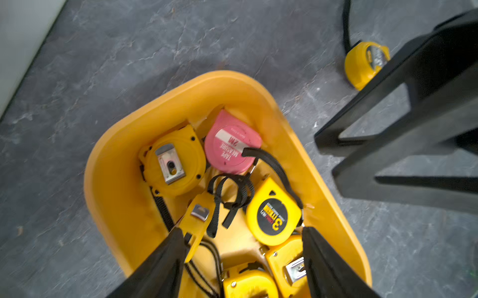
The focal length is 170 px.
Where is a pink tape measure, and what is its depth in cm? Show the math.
Position in the image: (229, 137)
Endpoints: (218, 169), (244, 122)
Size in pixels = sqrt((244 - 218)**2 + (169 - 122)**2) = 54 px
Real size ~ 5.6 cm
Depth = focal length * real size / size in pixels = 170 * 5.6 / 54 = 17.6 cm
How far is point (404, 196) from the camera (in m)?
0.074
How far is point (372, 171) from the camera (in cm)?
7.1
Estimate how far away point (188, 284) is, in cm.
16.9
